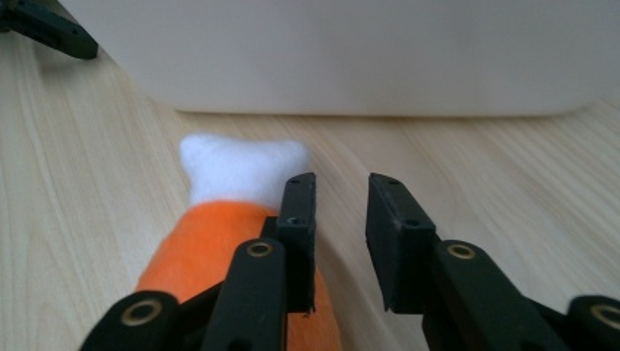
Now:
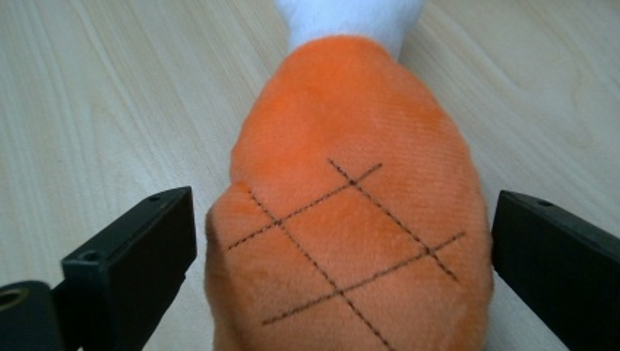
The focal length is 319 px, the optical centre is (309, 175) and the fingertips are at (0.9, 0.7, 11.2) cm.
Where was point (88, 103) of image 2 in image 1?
[27, 230]
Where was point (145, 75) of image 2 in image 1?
[83, 203]
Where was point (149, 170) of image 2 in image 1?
[74, 300]
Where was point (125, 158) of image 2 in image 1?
[52, 287]
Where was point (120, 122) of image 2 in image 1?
[54, 250]
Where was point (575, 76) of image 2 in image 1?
[453, 206]
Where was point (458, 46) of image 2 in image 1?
[355, 176]
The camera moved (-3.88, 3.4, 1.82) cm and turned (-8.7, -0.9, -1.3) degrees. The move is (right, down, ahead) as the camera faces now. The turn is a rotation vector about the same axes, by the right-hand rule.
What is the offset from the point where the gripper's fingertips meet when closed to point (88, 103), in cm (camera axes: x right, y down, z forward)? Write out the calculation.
Same point in image 1: (27, 230)
Lens distortion: small
Without the rotation = (27, 230) rotated by (8.7, 0.9, 1.3) degrees = (39, 174)
Shift in y = 174 - 103 = 71 px
Pixels from centre = 174 - 175 = -1 px
Depth = (focal length * move down - pixels from centre * move ahead) / shift = (319 * 3.4 - (-1) * 1.82) / 71 = (1084.6 - (-1.82)) / 71 = 1086.42 / 71 = 15.3 cm
Right of the camera = (x - centre x) * depth / focal length = (88 - 309) * 15.3 / 319 = -10.6 cm
Down from the camera = (y - centre y) * depth / focal length = (103 - 175) * 15.3 / 319 = -3.5 cm
From the fingertips = (right, down, depth) - fingertips = (-10.6, -3.5, 15.3) - (0.9, 0.7, 11.2) = (-11.5, -4.2, 4.1) cm
Between the fingers? no
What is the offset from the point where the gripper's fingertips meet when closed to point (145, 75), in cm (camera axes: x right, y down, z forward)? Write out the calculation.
Same point in image 1: (83, 203)
Lens distortion: small
Without the rotation = (83, 203) rotated by (8.7, 0.9, 1.3) degrees = (91, 149)
Shift in y = 149 - 75 = 74 px
Pixels from centre = 149 - 175 = -26 px
Depth = (focal length * move down - pixels from centre * move ahead) / shift = (319 * 3.4 - (-26) * 1.82) / 74 = (1084.6 - (-47.32)) / 74 = 1131.92 / 74 = 15.3 cm
Right of the camera = (x - centre x) * depth / focal length = (145 - 309) * 15.3 / 319 = -7.9 cm
Down from the camera = (y - centre y) * depth / focal length = (75 - 175) * 15.3 / 319 = -4.8 cm
From the fingertips = (right, down, depth) - fingertips = (-7.9, -4.8, 15.3) - (0.9, 0.7, 11.2) = (-8.8, -5.5, 4.1) cm
Between the fingers? no
